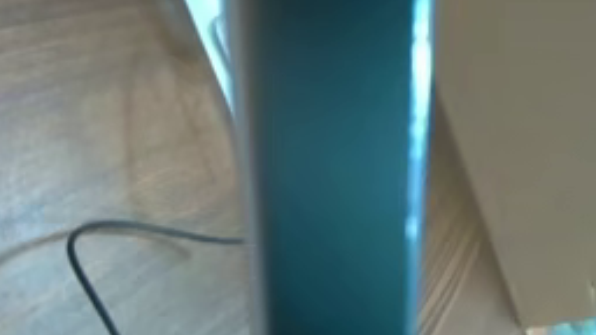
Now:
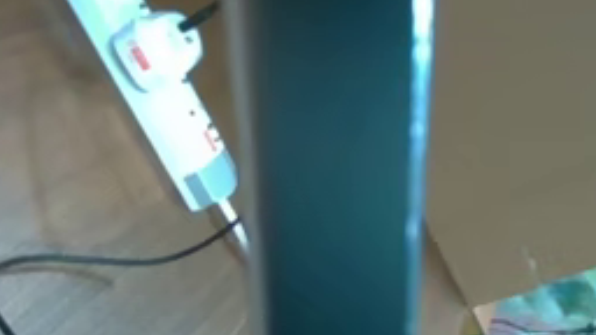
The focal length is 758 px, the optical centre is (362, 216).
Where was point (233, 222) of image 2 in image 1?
hidden
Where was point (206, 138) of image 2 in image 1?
hidden
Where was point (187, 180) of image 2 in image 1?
hidden
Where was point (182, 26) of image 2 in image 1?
hidden
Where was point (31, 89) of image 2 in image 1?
[133, 61]
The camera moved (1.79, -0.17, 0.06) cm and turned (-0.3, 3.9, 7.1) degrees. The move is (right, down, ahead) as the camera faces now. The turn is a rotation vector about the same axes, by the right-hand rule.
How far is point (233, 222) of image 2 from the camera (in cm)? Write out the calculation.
In image 1: hidden, so can't triangulate
Estimated depth ≈ 64.2 cm
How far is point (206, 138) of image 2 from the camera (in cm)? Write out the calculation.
In image 1: hidden, so can't triangulate
Estimated depth ≈ 60.6 cm
